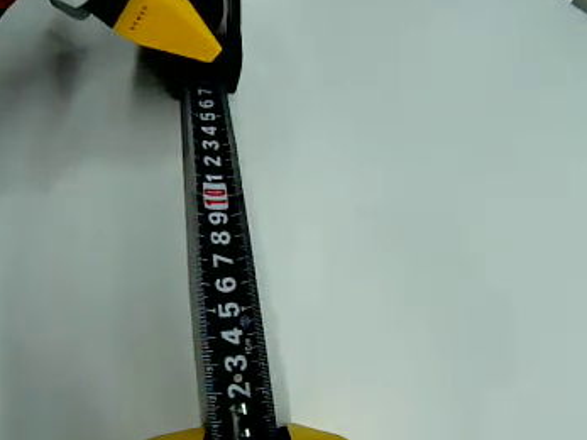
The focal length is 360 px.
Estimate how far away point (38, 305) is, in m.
0.145
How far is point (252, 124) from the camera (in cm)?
18.4
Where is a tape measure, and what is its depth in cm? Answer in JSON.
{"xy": [232, 356], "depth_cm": 11.7}
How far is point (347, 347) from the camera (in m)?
0.141
